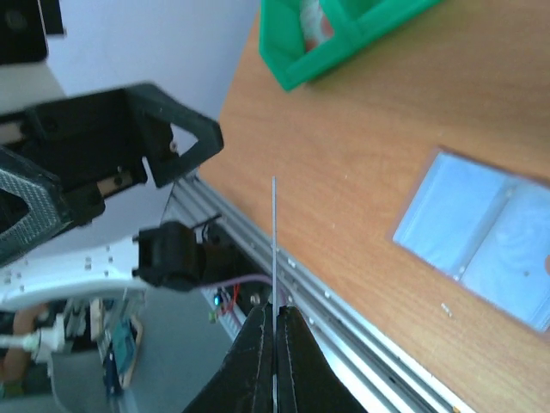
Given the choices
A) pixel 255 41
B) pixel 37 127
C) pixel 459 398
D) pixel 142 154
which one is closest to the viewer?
pixel 37 127

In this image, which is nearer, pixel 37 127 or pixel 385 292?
pixel 37 127

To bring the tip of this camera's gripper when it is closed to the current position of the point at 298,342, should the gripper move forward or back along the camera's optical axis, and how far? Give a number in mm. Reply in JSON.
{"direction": "back", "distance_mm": 27}

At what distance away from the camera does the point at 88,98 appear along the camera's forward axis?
189 mm

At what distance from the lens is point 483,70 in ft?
1.00

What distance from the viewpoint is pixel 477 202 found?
0.942 feet

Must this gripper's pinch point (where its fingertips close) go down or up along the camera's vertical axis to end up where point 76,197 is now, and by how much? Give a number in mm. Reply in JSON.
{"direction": "up", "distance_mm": 38}

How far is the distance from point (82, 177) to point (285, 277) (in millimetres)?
312

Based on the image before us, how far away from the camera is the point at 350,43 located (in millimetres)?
387

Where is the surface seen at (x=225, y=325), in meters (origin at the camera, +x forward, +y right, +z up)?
(0.530, -0.074, -0.191)

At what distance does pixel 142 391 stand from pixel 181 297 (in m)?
0.25

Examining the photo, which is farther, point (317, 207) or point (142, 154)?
point (317, 207)

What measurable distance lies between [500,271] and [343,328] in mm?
175

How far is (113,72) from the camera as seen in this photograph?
24.14 inches

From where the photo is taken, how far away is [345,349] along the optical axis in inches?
14.52

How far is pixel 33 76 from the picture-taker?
0.18 m

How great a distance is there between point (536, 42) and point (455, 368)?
0.28 meters

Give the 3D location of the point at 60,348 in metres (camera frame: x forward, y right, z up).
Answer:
(1.205, -0.764, -0.519)

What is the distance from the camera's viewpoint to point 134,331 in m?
0.77

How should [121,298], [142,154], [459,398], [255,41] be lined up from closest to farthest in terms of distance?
[142,154], [459,398], [255,41], [121,298]

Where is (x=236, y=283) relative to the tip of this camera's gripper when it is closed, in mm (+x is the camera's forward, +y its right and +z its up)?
(409, -54, -85)

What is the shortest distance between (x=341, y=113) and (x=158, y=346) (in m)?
0.59

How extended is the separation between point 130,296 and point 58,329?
0.62 m

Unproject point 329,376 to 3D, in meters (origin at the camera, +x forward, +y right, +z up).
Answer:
(0.057, 0.010, -0.029)

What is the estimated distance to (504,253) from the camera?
26.5 cm

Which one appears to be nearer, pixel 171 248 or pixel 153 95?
pixel 153 95

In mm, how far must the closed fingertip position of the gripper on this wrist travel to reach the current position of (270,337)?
22
